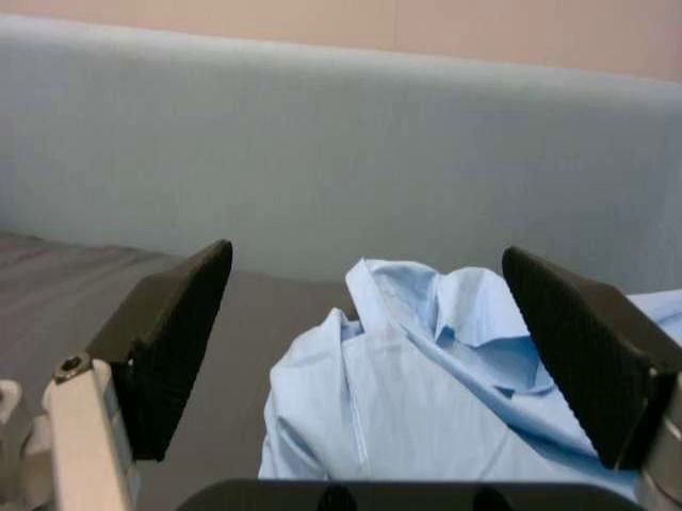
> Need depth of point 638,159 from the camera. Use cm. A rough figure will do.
65
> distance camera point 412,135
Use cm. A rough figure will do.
70
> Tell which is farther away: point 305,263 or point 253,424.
point 305,263
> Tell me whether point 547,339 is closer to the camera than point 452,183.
Yes
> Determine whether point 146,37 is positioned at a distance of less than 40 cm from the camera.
No
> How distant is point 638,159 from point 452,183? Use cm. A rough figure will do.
34
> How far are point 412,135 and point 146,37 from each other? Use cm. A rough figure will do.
56
